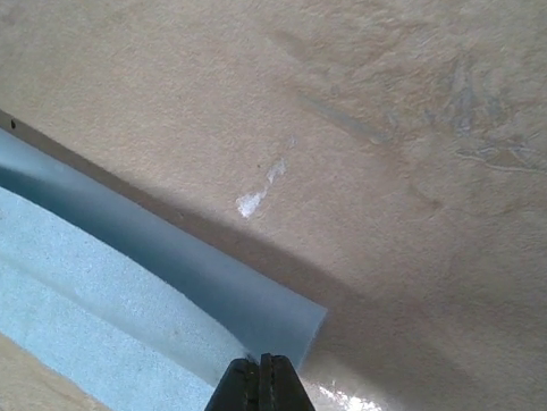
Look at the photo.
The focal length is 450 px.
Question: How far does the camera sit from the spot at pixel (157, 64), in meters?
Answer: 0.128 m

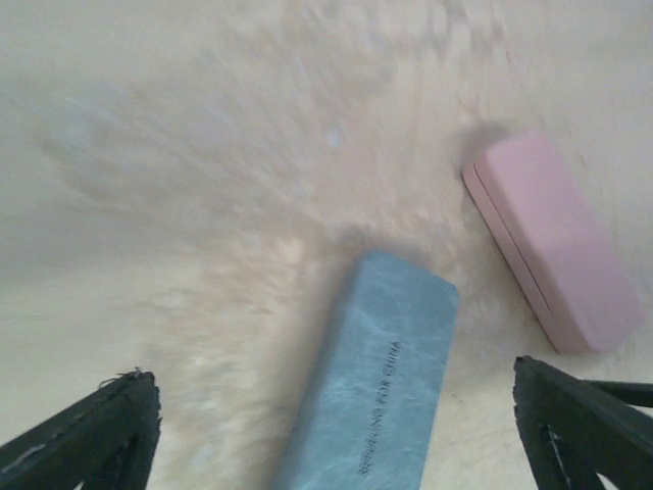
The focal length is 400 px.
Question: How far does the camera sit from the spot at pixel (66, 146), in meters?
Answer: 0.220 m

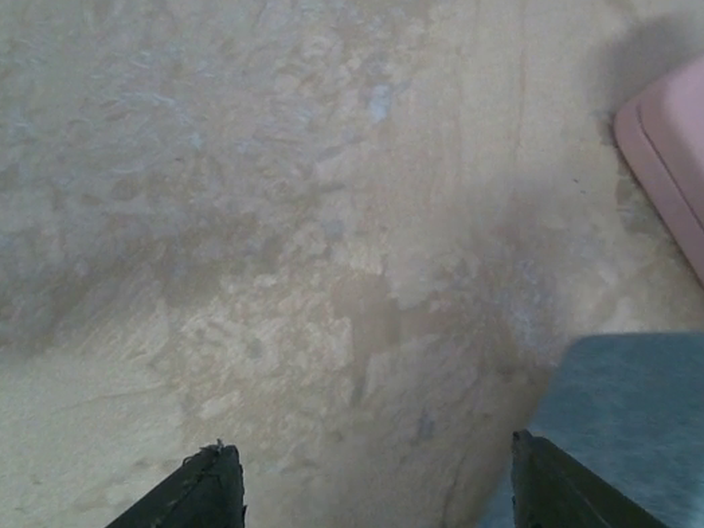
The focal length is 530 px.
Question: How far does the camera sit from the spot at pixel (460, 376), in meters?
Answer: 0.188 m

